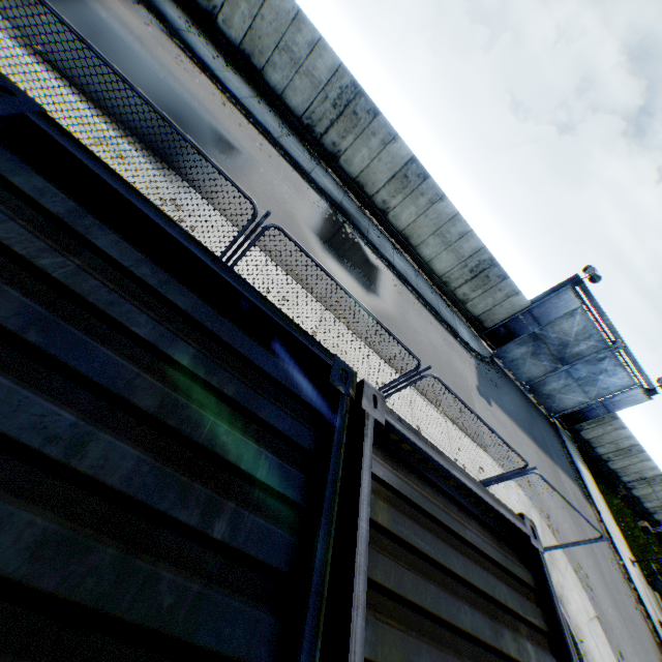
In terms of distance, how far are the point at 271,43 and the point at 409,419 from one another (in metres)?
16.1

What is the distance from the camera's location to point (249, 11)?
13547 mm

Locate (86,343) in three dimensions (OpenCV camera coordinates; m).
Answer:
(-1.00, 0.05, 1.35)

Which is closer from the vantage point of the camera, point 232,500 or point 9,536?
point 9,536

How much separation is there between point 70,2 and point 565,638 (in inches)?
586

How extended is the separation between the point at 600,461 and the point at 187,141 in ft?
116

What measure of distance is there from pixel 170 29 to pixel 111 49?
481 cm

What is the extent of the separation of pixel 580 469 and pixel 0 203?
28786 mm

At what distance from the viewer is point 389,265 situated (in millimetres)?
15992

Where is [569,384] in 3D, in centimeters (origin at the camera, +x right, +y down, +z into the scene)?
(1624, 363, 2255)

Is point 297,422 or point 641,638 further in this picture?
point 641,638

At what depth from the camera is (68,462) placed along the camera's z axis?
1.12 meters

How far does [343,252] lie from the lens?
12.7 m

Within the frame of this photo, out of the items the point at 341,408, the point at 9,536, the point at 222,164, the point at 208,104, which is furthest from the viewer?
the point at 208,104

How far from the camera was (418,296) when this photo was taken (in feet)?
55.0

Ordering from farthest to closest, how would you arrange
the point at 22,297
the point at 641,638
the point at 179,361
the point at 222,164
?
the point at 641,638 → the point at 222,164 → the point at 179,361 → the point at 22,297

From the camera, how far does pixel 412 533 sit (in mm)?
2160

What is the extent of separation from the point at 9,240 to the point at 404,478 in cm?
261

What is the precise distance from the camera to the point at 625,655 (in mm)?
11414

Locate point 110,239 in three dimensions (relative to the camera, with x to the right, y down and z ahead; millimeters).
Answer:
(-1138, -472, 1705)

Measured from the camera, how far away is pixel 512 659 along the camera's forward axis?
2.21 meters

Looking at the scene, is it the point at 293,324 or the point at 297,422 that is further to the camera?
the point at 293,324

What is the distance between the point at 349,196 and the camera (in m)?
16.8
